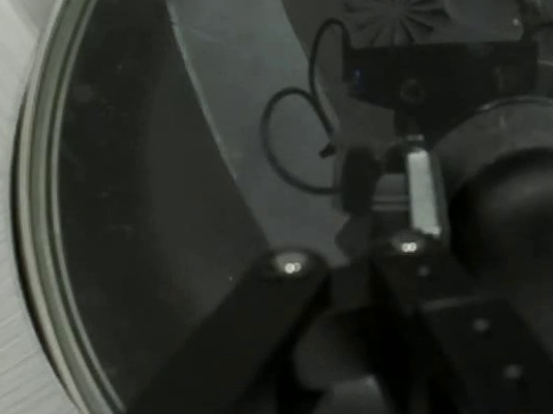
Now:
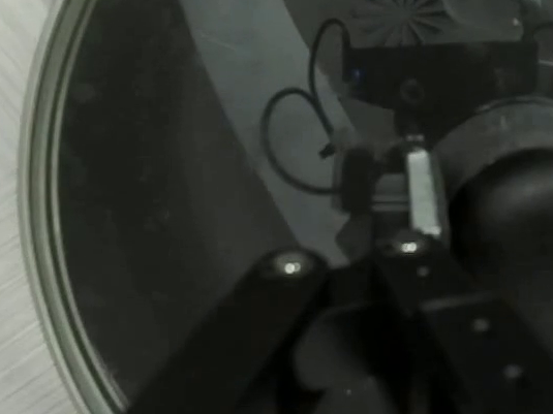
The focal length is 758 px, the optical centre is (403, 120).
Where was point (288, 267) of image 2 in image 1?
on the gripper
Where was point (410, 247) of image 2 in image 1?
on the gripper
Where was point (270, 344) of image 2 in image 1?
on the gripper
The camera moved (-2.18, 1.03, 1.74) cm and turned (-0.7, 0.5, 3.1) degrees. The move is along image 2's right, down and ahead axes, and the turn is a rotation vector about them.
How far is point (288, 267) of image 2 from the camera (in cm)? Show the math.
In image 1: it moves with the camera, so can't triangulate
Depth by eye ≈ 11.5 cm
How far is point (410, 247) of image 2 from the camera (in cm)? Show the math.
In image 1: it moves with the camera, so can't triangulate
Depth by eye ≈ 12.4 cm
